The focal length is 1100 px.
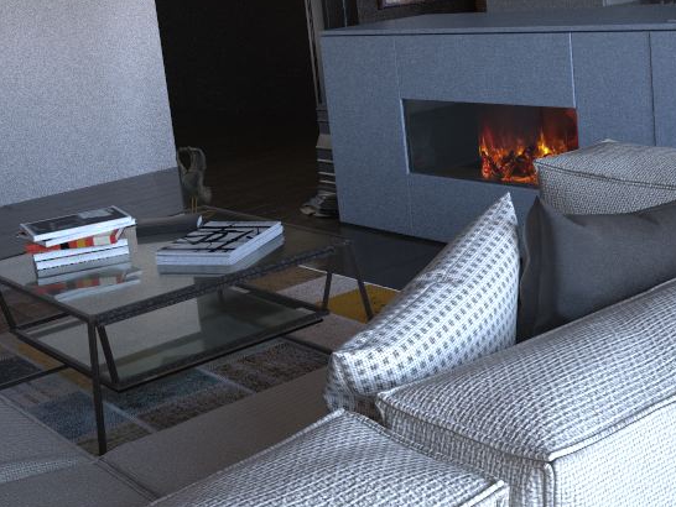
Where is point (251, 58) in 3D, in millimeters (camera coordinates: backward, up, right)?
(-8472, 1517, -670)

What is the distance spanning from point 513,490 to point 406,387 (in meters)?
0.21

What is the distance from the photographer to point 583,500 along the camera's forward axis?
3.56 ft

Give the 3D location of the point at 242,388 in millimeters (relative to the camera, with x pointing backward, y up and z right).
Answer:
(-3043, -369, -262)

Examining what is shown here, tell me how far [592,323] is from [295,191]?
4242 mm

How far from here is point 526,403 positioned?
114 cm

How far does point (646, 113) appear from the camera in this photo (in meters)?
3.34

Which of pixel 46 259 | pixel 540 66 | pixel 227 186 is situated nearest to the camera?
pixel 46 259

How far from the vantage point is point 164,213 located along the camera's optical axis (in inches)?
212

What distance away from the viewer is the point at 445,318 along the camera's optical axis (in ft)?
4.54

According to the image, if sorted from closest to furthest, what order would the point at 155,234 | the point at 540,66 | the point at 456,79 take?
the point at 155,234 < the point at 540,66 < the point at 456,79

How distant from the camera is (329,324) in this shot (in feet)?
11.4

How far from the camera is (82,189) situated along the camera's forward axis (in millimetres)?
6242

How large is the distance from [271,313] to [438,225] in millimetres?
1362

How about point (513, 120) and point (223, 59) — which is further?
point (223, 59)

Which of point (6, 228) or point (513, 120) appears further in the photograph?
point (6, 228)

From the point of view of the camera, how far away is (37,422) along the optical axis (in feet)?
6.73

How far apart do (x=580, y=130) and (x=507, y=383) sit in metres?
2.51

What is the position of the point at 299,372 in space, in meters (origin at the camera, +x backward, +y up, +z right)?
(-3.11, -0.33, -0.11)

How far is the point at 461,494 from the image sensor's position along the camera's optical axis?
1020 mm

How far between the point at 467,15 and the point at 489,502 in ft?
12.2

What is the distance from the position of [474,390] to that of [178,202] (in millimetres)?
4541

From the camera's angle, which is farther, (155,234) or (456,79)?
(456,79)
